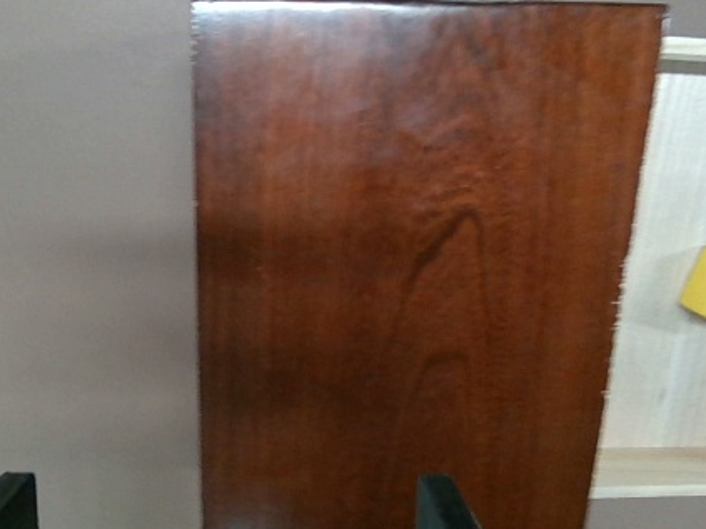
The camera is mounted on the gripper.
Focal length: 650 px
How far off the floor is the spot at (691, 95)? 114mm.
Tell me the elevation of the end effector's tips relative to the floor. 430mm.
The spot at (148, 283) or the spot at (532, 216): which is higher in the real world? The spot at (532, 216).
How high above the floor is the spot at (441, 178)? 210mm.
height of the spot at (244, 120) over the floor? 210mm.
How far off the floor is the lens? 574mm.
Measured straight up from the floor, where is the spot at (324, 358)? 209mm.
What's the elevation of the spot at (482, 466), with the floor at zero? 209mm.
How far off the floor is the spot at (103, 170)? 0mm.
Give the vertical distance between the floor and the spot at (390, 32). 209mm.
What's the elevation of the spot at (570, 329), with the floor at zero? 209mm.
